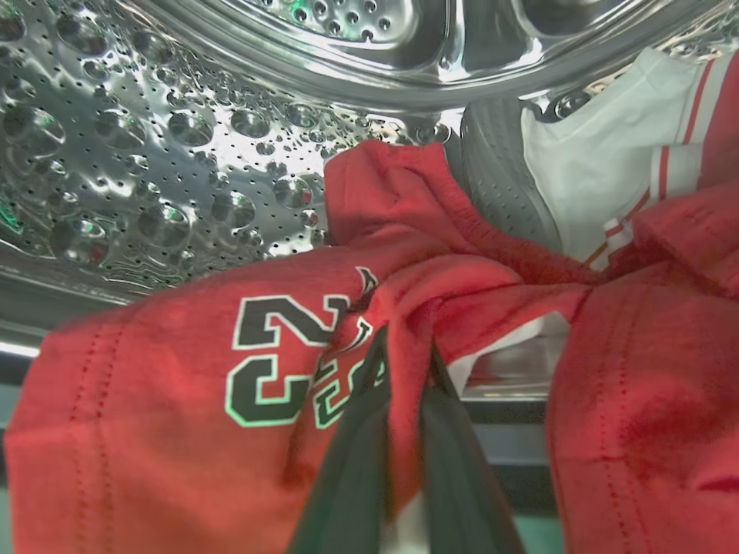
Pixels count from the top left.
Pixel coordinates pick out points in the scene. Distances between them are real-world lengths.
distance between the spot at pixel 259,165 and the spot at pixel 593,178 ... 22 cm
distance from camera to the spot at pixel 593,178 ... 23 cm
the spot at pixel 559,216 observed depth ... 23 cm
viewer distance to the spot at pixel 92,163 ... 23 cm
